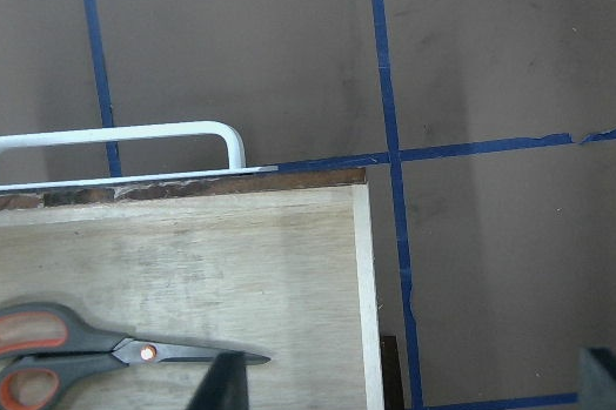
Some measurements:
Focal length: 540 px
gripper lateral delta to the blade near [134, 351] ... Left: 166 millimeters
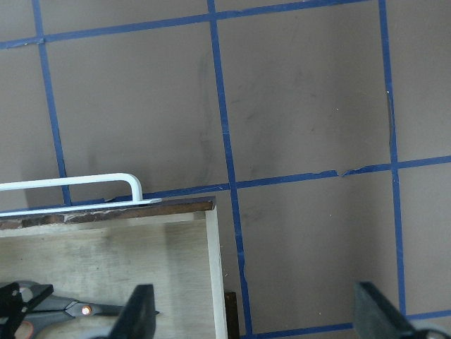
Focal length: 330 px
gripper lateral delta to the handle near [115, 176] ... Left: 126 millimeters
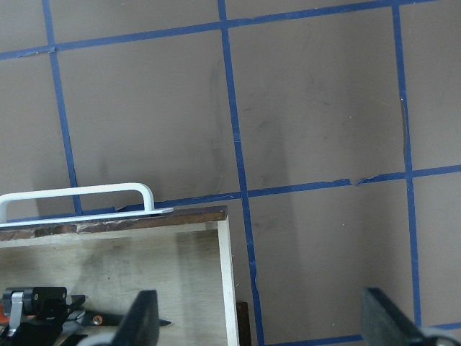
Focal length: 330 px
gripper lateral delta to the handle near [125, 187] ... Left: 121 millimeters
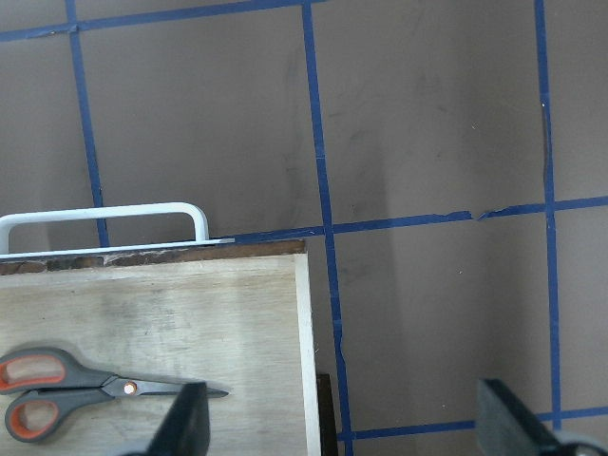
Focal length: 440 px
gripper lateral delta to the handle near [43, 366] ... Left: 230 millimeters
